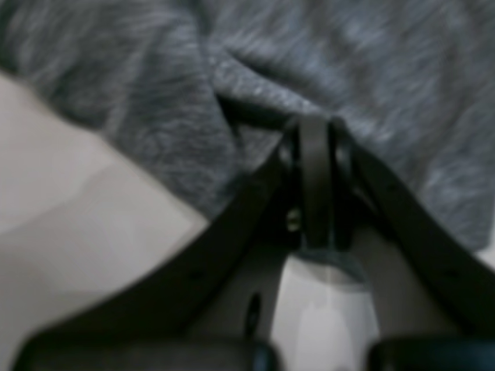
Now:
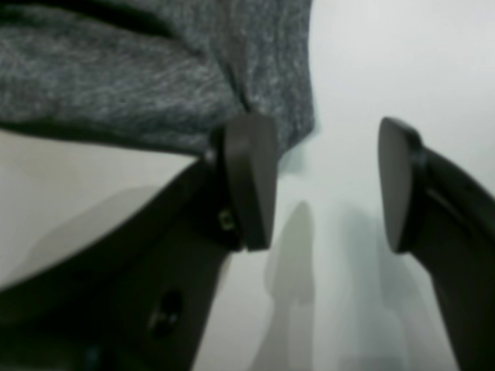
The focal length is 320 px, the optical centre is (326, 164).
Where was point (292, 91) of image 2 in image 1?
[481, 206]
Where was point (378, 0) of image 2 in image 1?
out of view
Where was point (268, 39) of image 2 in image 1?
[476, 151]
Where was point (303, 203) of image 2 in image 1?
hidden
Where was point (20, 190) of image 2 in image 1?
hidden
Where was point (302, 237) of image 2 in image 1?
hidden
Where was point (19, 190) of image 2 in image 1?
hidden
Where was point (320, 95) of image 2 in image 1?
out of view
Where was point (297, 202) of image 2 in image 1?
hidden
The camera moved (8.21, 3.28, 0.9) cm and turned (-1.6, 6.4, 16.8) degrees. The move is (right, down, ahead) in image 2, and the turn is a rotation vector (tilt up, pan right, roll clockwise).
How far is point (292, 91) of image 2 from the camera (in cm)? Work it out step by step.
In image 1: (481, 206)
Lens distortion: small
Corrected for the turn = (481, 206) rotated by (1.6, -6.4, -16.8) degrees = (443, 156)
Disparity in x = 443 - 292 = 151 px
Pixels from centre = 443 - 326 = 117 px
Depth = (focal length * move right - pixels from centre * move ahead) / disparity = (320 * 8.21 - 117 * 0.9) / 151 = (2627.2 - 105.3) / 151 = 2521.9 / 151 = 16.7 cm
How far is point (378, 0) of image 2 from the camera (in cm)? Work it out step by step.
In image 1: out of view, so can't triangulate
Estimated depth: about 17.5 cm
